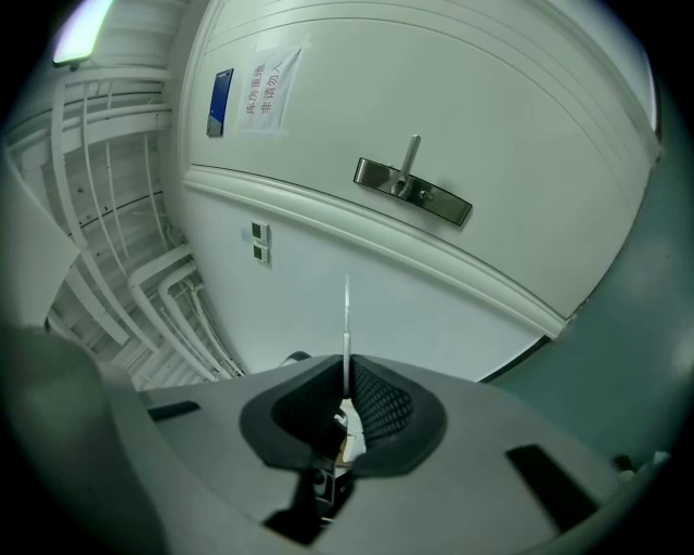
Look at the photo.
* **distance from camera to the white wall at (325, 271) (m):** 0.621
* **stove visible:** Nope.
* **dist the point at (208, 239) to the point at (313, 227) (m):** 0.719
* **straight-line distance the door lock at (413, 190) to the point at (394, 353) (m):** 0.730
